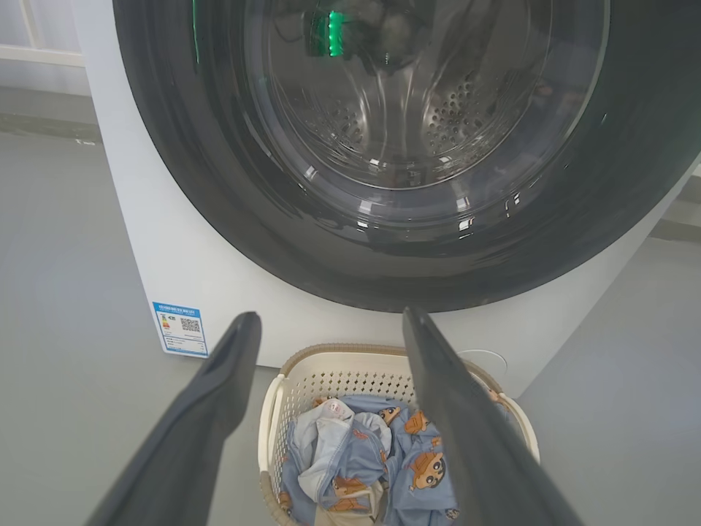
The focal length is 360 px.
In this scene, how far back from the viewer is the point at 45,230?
0.763 m

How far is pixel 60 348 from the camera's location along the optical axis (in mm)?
554

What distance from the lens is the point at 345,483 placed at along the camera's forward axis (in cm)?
41.7

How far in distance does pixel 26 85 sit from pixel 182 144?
124.9 centimetres

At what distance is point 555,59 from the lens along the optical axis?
0.941ft

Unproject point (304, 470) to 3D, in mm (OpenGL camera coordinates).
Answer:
(-55, -244, -429)

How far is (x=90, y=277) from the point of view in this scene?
0.678 metres

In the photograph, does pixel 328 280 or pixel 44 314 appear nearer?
pixel 328 280

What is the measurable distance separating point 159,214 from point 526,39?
38.7 cm

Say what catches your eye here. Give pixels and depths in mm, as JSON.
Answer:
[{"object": "basket", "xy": [343, 350], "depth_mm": 479}, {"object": "door", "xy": [203, 182], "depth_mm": 334}, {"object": "clothes", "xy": [380, 468], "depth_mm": 437}]

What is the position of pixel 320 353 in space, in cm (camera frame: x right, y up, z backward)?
(-3.9, -11.8, -47.3)

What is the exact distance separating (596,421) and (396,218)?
507 millimetres

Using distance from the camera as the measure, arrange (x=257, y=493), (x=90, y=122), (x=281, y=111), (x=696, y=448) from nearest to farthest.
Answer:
(x=281, y=111) → (x=257, y=493) → (x=696, y=448) → (x=90, y=122)

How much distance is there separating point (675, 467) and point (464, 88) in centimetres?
65.4

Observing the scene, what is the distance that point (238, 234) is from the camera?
0.368 metres

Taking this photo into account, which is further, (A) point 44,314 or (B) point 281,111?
(A) point 44,314

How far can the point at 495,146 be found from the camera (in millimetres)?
352

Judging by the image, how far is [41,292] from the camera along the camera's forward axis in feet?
2.065
